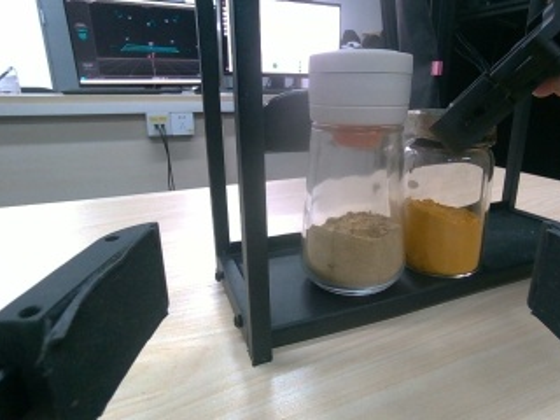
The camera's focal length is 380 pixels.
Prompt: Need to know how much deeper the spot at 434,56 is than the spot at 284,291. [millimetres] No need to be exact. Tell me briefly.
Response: Looks like 1278 mm.

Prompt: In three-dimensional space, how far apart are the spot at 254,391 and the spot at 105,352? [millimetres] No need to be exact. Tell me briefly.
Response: Estimated: 124 mm.

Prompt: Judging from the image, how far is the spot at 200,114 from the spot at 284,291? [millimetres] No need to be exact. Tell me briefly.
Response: Estimated: 1463 mm.

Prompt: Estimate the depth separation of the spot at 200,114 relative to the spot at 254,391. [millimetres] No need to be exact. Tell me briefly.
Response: About 1428 mm further away.

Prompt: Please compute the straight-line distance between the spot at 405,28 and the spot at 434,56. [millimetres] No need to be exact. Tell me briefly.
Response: About 169 mm.

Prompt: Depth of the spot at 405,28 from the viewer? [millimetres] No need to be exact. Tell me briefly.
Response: Somewhere near 1538 mm.

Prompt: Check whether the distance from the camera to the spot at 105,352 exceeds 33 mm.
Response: Yes

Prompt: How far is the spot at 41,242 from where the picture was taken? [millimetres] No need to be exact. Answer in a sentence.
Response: It's roughly 381 mm from the lens.

